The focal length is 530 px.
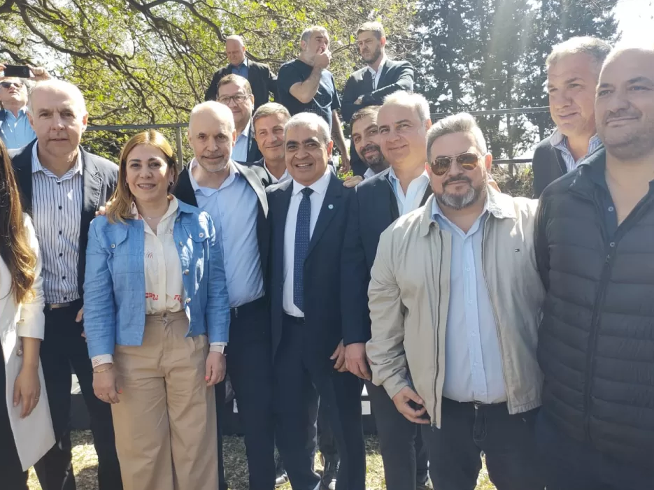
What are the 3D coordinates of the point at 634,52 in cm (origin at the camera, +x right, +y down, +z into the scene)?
(107, -67, 186)

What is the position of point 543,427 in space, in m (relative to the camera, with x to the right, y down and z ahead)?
(0.85, 0.72, 2.08)

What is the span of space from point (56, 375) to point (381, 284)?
71.7 inches

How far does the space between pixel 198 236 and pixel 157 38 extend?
26.8 feet

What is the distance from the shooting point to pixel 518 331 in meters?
2.16

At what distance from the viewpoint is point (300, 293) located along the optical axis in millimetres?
2908

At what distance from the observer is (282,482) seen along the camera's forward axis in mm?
3638

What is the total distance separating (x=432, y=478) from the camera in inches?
96.1

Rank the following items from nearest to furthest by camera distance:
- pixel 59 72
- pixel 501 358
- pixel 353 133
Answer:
1. pixel 501 358
2. pixel 353 133
3. pixel 59 72

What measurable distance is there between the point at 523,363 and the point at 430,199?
31.2 inches

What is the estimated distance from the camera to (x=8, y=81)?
424 cm

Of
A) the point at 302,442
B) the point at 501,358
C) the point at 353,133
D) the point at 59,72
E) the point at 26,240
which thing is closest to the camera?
the point at 501,358

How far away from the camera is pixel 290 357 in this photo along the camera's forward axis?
2.94 meters

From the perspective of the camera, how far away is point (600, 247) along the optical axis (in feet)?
6.05

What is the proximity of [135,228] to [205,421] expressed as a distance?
1.05 m

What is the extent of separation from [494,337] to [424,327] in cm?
29

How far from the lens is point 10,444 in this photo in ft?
8.21

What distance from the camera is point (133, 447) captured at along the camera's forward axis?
2.59 metres

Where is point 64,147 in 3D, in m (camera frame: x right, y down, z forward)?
(-1.39, -0.52, 2.78)

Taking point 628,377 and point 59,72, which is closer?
point 628,377

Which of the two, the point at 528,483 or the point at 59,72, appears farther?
the point at 59,72

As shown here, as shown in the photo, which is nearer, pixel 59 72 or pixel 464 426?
pixel 464 426

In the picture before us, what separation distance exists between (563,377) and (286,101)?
3797 millimetres
